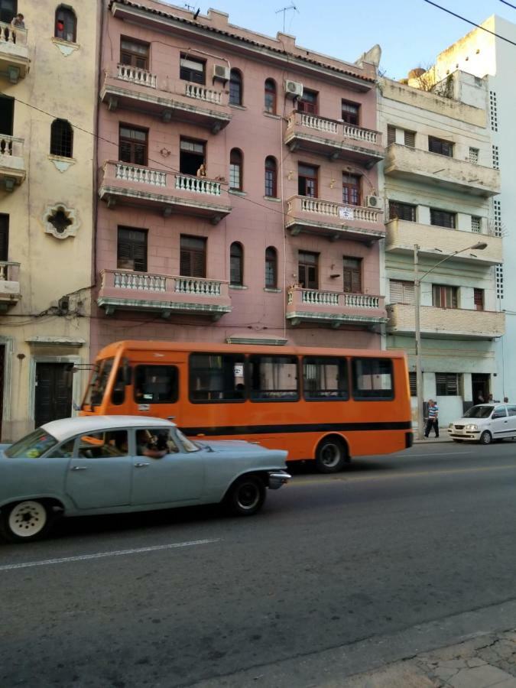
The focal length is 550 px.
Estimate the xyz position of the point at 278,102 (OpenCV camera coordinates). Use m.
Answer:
(0.93, -10.88, 24.92)

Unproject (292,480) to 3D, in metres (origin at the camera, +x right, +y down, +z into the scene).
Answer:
(0.73, 2.91, 11.79)

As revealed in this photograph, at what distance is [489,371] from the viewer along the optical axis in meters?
29.7

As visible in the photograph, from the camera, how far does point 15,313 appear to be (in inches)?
742

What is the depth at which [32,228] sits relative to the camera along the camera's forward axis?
19.5 m

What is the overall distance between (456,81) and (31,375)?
88.9 feet

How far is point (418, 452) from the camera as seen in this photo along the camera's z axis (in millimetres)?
18062

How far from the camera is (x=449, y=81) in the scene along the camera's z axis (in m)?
31.2

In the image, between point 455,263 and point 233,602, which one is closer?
point 233,602

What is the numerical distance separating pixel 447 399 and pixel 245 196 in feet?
47.7

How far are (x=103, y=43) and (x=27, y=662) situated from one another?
881 inches

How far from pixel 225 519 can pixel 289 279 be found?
17.4m

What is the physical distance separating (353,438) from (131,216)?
12.7 m

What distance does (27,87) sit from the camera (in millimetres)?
19672

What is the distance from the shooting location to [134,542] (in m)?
6.75

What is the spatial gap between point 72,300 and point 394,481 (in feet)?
43.9

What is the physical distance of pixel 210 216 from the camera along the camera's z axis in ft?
73.5

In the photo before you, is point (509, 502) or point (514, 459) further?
point (514, 459)

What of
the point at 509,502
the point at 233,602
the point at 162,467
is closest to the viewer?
the point at 233,602

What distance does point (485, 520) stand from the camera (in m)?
8.08

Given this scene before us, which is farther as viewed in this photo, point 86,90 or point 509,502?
point 86,90

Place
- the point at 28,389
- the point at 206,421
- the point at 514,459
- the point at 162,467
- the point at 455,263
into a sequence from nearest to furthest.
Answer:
the point at 162,467
the point at 206,421
the point at 514,459
the point at 28,389
the point at 455,263

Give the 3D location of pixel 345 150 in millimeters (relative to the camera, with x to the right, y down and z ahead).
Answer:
(4056, -8942, 25500)
